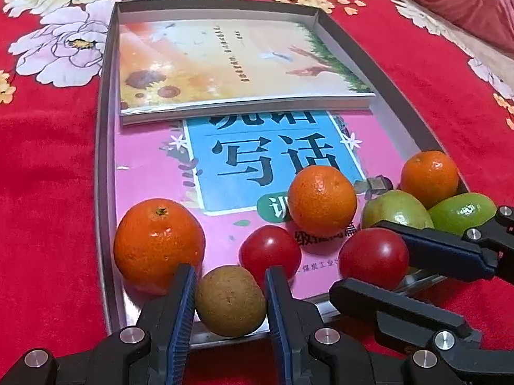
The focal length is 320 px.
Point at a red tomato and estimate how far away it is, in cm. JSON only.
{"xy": [270, 247], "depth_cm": 14.2}
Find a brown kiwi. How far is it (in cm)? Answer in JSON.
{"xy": [229, 296], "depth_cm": 10.2}
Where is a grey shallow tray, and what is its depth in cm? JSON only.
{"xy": [406, 129], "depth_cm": 23.0}
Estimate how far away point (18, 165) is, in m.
0.175
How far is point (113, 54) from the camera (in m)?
0.223
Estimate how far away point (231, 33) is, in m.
0.279
